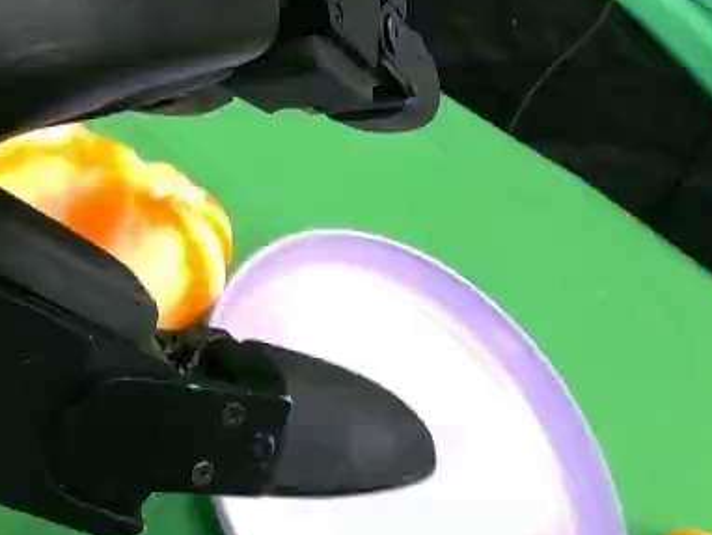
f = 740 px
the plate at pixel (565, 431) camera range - 13.4 in
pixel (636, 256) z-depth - 22.6 in
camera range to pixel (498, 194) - 19.8 in
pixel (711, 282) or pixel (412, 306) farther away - pixel (711, 282)
